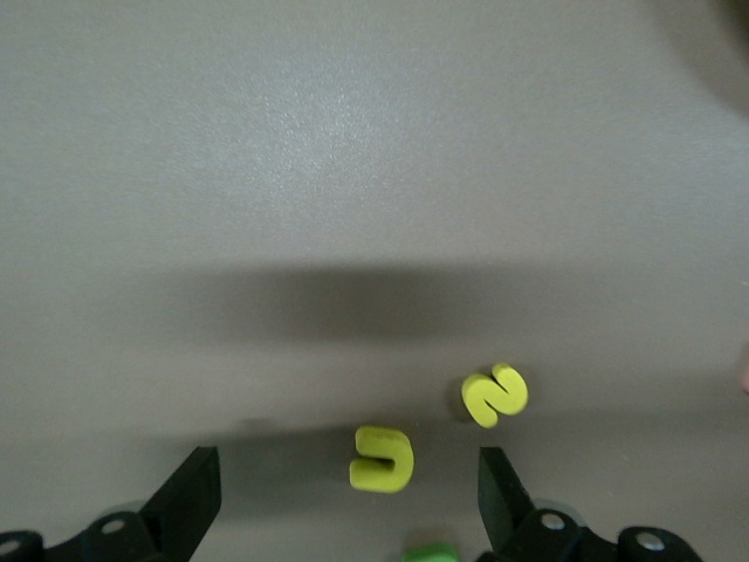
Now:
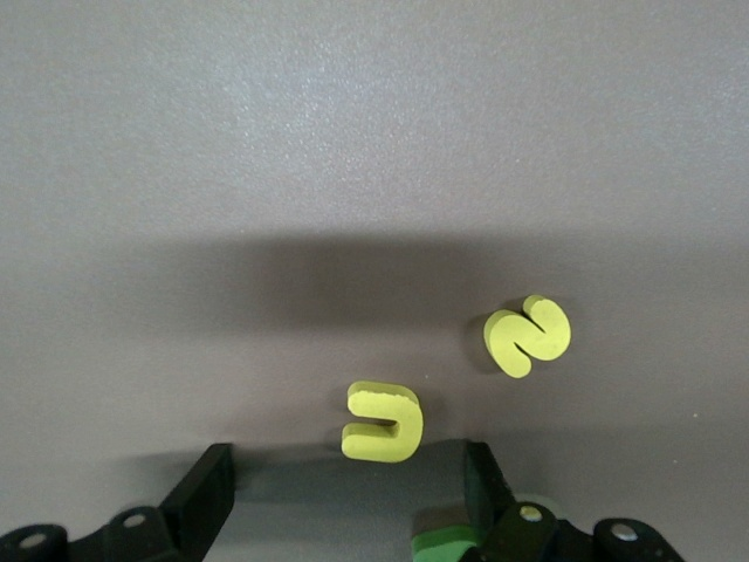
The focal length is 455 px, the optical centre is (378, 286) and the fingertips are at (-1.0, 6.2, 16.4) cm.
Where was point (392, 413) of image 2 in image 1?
[390, 453]
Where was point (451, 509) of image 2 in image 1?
[435, 529]
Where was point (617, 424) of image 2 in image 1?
[563, 465]
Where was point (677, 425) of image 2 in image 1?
[609, 466]
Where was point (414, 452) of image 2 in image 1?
[407, 484]
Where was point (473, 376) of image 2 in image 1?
[452, 425]
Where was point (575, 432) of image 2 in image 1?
[531, 471]
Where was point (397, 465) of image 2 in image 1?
[392, 495]
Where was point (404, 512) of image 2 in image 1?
[396, 532]
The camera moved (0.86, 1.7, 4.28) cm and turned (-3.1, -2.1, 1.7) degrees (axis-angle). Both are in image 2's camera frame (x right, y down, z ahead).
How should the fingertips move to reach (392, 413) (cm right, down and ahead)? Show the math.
Match in image 1: (390, 453)
Lens distortion: small
Corrected for the turn = (390, 453) rotated by (3.1, 2.1, -1.7) degrees = (411, 425)
Shift in x = 411 - 392 = 19 px
Pixels from centre = 411 - 378 = 33 px
Depth = (focal length · move right - pixels from centre · move ahead) / shift = (455 · 0.86 - 33 · 4.28) / 19 = (391.3 - 141.24) / 19 = 250.06 / 19 = 13.2 cm
Right of the camera = (x - centre x) · depth / focal length = (392 - 378) · 13.2 / 455 = 0.4 cm
Down from the camera = (y - centre y) · depth / focal length = (413 - 286) · 13.2 / 455 = 3.7 cm
Offset = (right, down, depth) - fingertips = (0.4, 3.7, 13.2) - (-1.0, 6.2, 16.4) = (1.4, -2.5, -3.2) cm
Between the fingers? no
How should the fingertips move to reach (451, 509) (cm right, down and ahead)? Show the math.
Match in image 1: (435, 529)
Lens distortion: small, but the parallax is too slight for a reliable depth
Depth ≈ 15.4 cm
Right of the camera = (x - centre x) · depth / focal length = (451 - 378) · 15.4 / 455 = 2.5 cm
Down from the camera = (y - centre y) · depth / focal length = (509 - 286) · 15.4 / 455 = 7.5 cm
Offset = (right, down, depth) - fingertips = (2.5, 7.5, 15.4) - (-1.0, 6.2, 16.4) = (3.5, 1.3, -1.0) cm
Between the fingers? maybe
